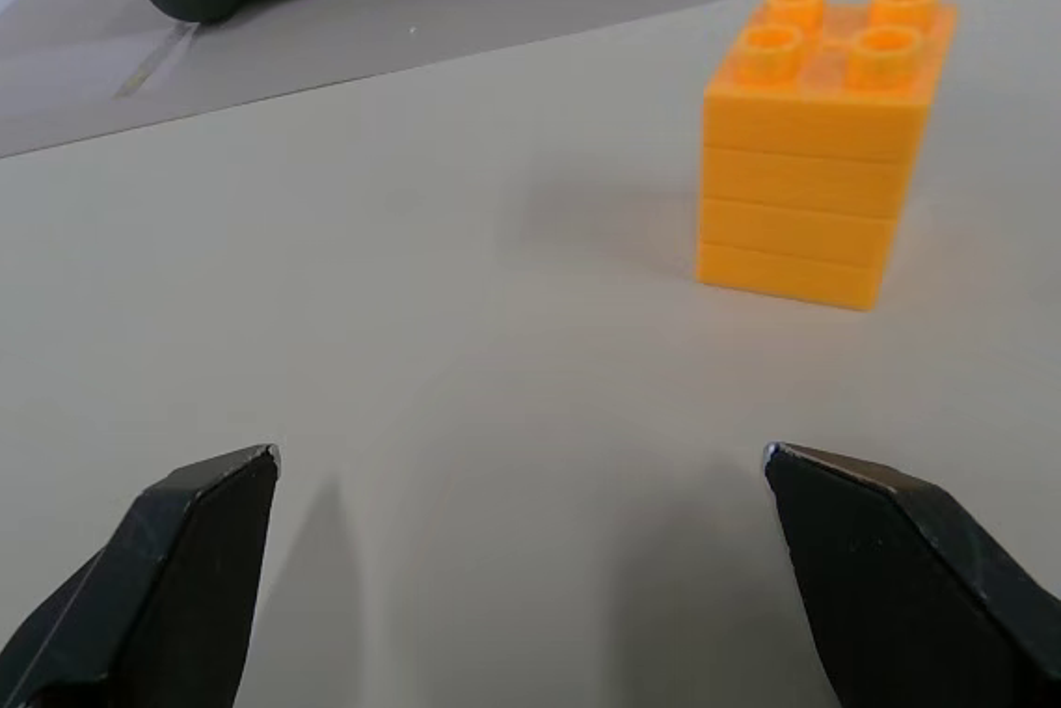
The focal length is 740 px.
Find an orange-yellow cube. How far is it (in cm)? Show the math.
Pixel: (823, 148)
Edge pixels: (704, 101), (914, 161)
Size in the image = sqrt((914 - 704)^2 + (161 - 101)^2) = 218 px
True size ≈ 3.3 cm
Distance from the camera = focal length * true size / size in the image = 740 * 3.3 / 218 = 11.2 cm
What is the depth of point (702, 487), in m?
0.112
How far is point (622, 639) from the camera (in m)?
0.100
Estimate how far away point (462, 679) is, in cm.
10.1
